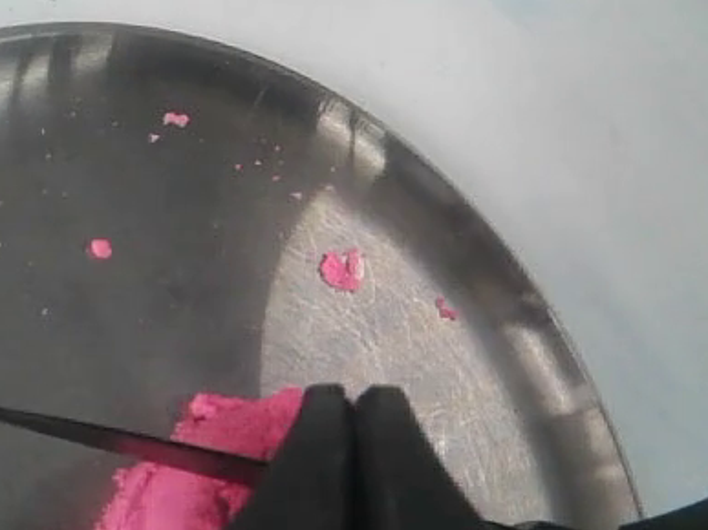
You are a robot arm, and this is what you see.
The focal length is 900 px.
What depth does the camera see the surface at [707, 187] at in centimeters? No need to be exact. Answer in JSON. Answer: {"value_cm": 48}
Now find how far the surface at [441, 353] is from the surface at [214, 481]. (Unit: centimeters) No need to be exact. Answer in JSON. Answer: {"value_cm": 10}
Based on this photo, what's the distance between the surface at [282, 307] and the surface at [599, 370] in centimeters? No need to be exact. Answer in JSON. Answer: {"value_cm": 14}
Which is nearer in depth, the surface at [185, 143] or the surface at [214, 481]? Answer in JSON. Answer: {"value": "surface at [214, 481]"}
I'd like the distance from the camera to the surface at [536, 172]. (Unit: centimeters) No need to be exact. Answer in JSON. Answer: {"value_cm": 37}
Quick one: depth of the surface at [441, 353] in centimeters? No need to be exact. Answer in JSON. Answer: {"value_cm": 28}
